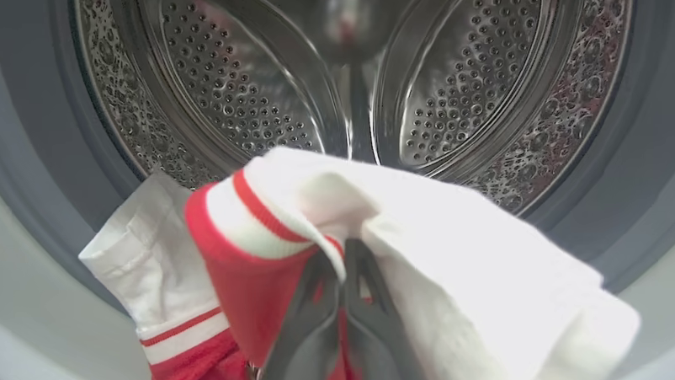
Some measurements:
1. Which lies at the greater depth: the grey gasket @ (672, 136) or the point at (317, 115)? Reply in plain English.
From the camera's viewpoint, the farther of the grey gasket @ (672, 136) and the point at (317, 115) is the point at (317, 115).
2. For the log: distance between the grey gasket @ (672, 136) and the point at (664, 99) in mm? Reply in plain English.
A string stretched from the grey gasket @ (672, 136) to the point at (664, 99) would measure 17 mm.
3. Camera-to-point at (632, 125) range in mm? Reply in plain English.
The camera's distance to the point at (632, 125) comes out to 196 mm.
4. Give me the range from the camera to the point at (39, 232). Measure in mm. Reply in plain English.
The depth at the point at (39, 232) is 186 mm.
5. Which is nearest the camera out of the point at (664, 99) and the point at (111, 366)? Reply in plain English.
Between the point at (664, 99) and the point at (111, 366), the one that comes first in depth is the point at (664, 99).
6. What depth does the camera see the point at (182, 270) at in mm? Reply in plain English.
From where the picture was taken, the point at (182, 270) is about 207 mm away.
